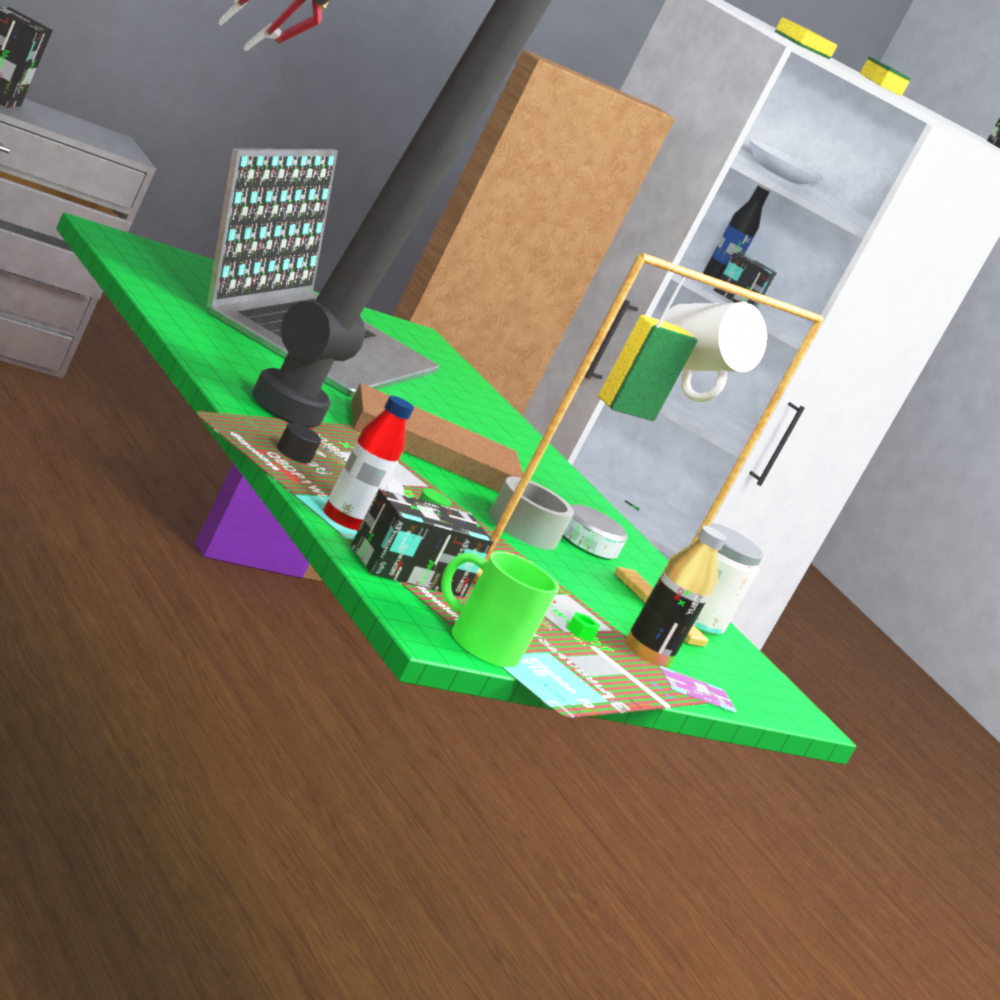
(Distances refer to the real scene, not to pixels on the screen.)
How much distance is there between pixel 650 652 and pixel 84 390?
2262 millimetres

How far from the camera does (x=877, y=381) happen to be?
4.003m

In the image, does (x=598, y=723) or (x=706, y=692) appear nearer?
(x=706, y=692)

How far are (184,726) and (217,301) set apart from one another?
0.743 meters

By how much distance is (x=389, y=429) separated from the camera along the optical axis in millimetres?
2254

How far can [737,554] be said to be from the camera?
2.507m

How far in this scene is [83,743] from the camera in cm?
300.1

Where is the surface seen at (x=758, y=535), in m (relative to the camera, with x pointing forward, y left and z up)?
(4.031, -0.500, -0.069)

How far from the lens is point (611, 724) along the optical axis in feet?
13.202

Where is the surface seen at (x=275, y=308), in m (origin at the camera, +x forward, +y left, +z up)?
(2.909, 0.314, 0.268)

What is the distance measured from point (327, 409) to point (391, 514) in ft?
1.296

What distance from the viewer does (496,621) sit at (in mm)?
2110

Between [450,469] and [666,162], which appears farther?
[666,162]

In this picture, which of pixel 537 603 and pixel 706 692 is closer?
pixel 537 603

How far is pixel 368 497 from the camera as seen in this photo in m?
2.274

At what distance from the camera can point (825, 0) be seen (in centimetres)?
589.7

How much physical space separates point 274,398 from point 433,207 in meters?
3.261
